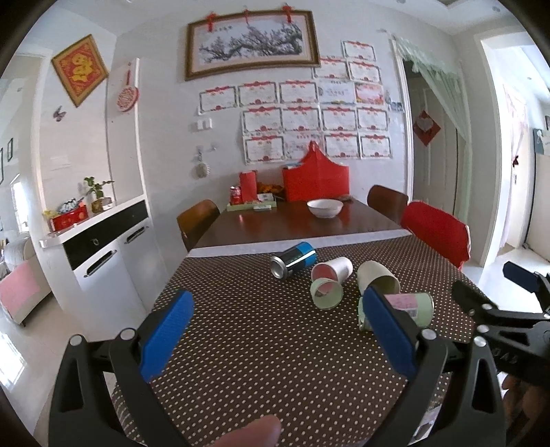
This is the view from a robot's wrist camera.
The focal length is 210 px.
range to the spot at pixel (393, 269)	0.518 metres.
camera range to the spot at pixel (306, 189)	1.291 metres.
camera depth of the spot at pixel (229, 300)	0.470 metres.
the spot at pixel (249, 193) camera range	1.317 metres.
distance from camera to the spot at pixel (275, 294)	0.483 metres.
